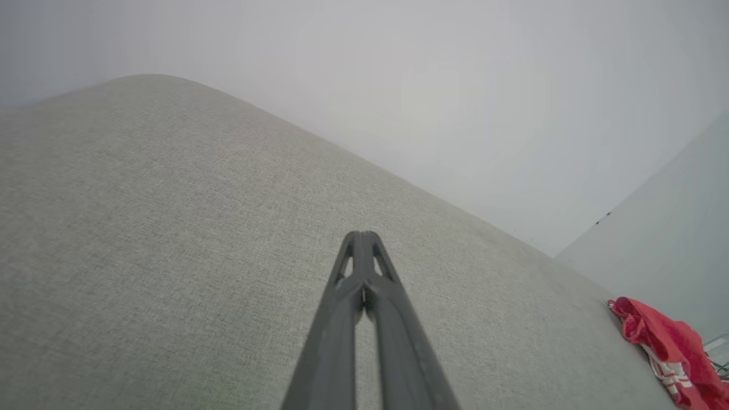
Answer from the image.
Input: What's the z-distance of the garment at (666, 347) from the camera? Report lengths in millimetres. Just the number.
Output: 391
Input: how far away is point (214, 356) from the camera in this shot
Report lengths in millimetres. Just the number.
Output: 167
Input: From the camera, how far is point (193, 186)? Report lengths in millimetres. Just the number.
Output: 250
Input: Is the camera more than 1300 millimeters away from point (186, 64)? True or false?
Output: False
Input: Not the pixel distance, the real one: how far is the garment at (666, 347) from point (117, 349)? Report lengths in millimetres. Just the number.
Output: 648
